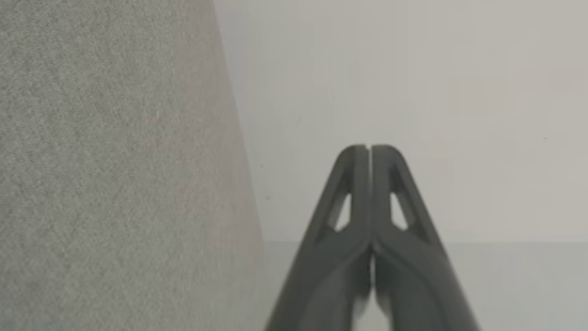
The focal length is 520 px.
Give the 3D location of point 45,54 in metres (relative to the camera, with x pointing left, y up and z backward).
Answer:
(0.091, 0.042, -0.207)

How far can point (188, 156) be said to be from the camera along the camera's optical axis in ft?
1.125

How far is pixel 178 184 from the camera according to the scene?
32.8 centimetres

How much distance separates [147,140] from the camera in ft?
0.945

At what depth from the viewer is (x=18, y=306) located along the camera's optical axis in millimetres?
202

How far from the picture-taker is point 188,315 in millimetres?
346

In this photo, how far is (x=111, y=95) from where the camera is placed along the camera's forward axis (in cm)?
25.1

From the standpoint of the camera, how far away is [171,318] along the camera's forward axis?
32.1 cm

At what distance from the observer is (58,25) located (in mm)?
213

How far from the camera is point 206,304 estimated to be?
37.8cm
